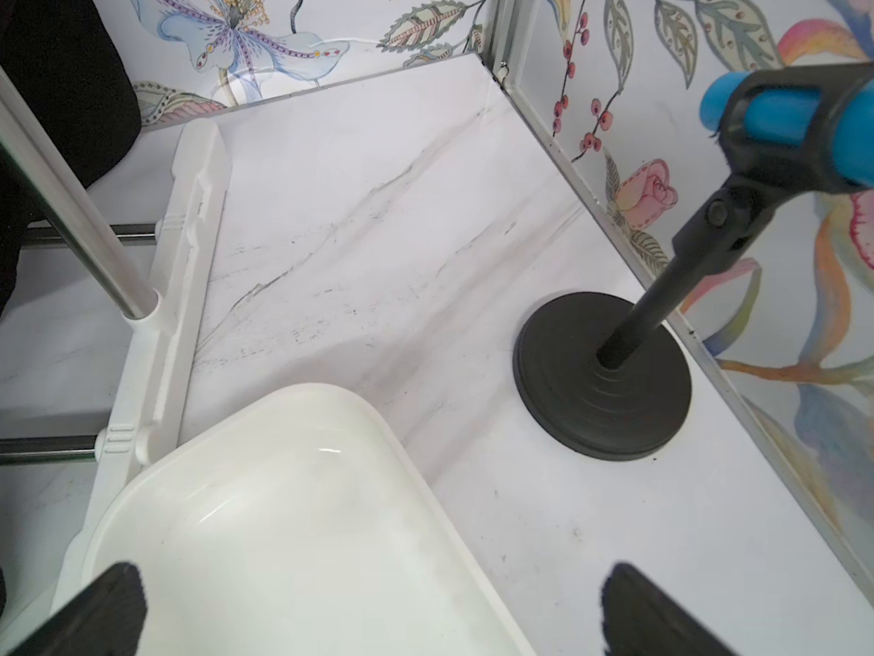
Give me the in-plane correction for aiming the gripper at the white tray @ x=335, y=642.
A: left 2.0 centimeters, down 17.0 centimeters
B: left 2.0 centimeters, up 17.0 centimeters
A
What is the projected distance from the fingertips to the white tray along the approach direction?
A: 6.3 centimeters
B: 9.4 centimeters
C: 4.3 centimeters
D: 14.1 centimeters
B
